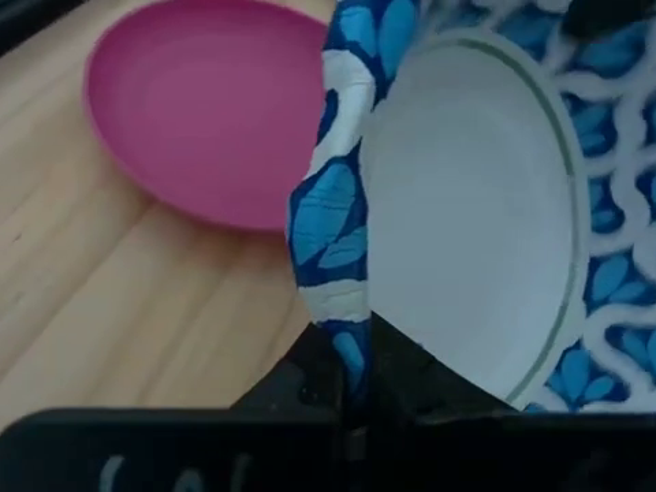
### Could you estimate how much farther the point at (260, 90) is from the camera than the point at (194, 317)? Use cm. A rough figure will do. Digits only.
9

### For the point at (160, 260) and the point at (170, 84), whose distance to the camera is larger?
point at (170, 84)

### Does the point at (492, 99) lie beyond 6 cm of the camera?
Yes.

